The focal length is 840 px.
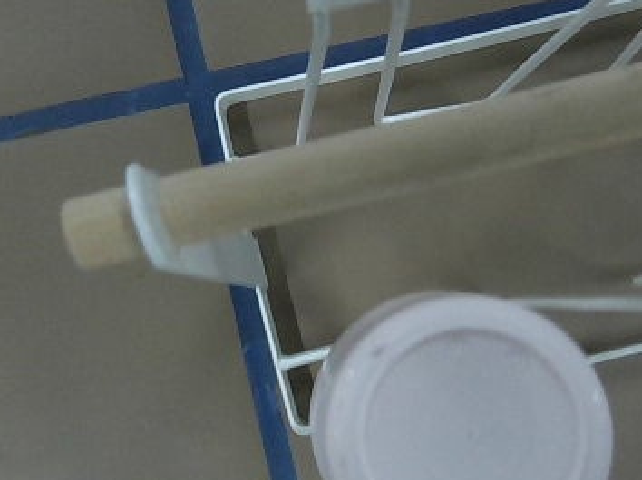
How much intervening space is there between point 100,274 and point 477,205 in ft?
0.485

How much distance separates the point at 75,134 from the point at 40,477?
5.23 inches

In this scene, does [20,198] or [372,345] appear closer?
[372,345]

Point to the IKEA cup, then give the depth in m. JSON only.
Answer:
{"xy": [465, 437], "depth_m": 0.164}

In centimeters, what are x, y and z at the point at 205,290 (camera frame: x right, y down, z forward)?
(-4.4, 2.0, 32.7)

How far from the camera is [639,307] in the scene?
1.033ft

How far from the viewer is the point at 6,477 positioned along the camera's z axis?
32.6 centimetres

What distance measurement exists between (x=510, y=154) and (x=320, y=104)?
186 millimetres

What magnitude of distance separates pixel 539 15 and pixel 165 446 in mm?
220

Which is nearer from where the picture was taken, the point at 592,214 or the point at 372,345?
the point at 372,345

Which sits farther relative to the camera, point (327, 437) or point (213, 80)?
point (213, 80)

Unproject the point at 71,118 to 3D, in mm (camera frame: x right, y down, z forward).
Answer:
(-96, -47, 336)

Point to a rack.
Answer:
(398, 116)

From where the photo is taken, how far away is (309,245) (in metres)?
0.326

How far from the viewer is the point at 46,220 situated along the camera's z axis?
1.095 ft

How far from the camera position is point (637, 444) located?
312 millimetres

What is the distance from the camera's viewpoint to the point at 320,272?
0.325 m

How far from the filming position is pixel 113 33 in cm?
33.8

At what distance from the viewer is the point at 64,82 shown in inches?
13.31
